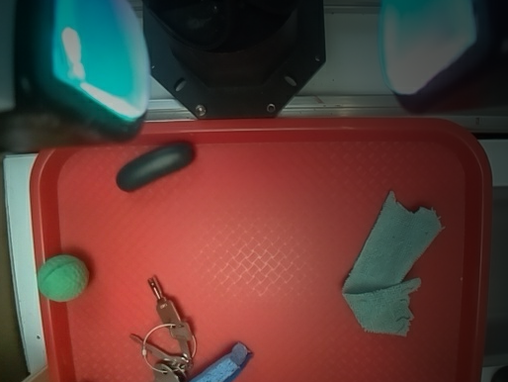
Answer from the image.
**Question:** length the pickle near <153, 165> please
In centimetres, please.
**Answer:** Approximately 7.6 centimetres.

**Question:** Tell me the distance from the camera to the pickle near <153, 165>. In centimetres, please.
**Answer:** Approximately 28.1 centimetres.

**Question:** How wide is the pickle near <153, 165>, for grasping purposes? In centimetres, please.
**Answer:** Approximately 2.5 centimetres.

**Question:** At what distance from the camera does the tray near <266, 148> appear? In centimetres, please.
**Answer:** Approximately 30.1 centimetres.

